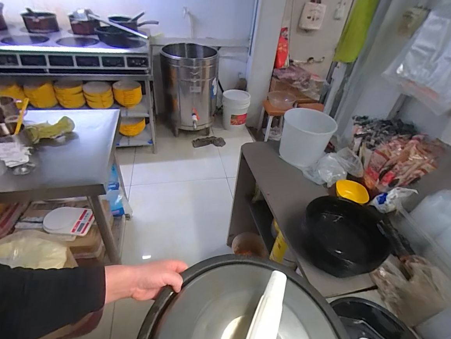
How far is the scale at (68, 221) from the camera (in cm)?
118.6
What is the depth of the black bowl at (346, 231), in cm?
71.2
